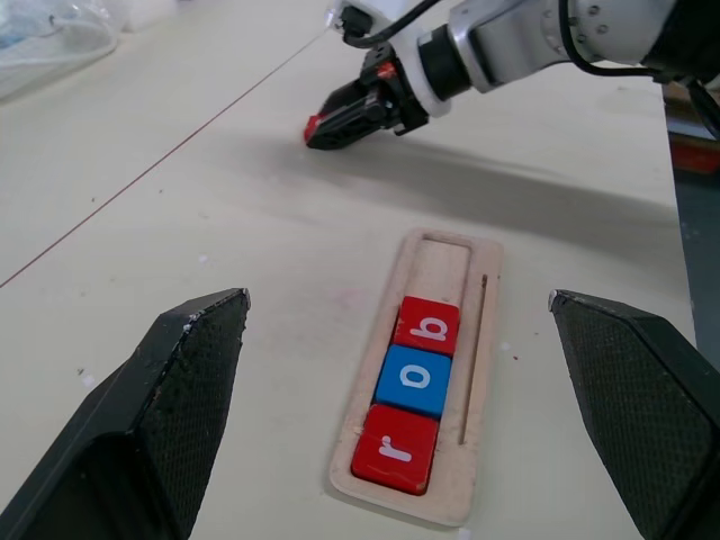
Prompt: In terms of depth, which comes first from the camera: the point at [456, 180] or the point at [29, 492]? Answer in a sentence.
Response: I'd say the point at [29, 492].

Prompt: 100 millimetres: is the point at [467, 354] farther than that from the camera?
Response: yes

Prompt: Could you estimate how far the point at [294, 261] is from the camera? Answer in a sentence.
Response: The camera is 271 millimetres from the point at [294, 261].

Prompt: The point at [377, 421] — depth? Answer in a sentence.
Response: I'd say 198 millimetres.

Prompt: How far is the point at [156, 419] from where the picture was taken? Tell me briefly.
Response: Roughly 62 millimetres from the viewpoint.

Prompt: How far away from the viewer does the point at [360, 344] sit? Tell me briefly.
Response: Approximately 232 millimetres.

